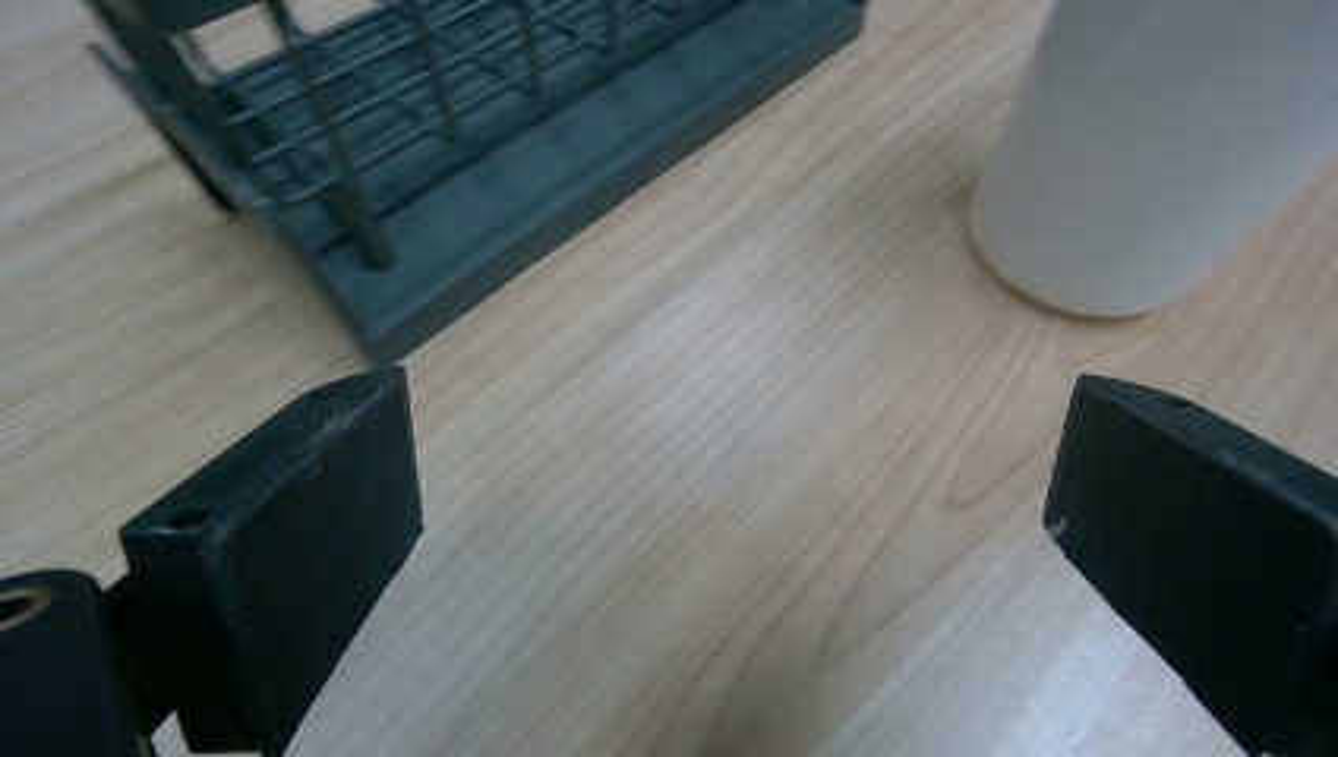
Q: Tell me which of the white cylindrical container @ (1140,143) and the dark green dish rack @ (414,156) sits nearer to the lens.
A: The white cylindrical container.
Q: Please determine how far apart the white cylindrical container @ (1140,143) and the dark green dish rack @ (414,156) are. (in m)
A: Approx. 0.183 metres.
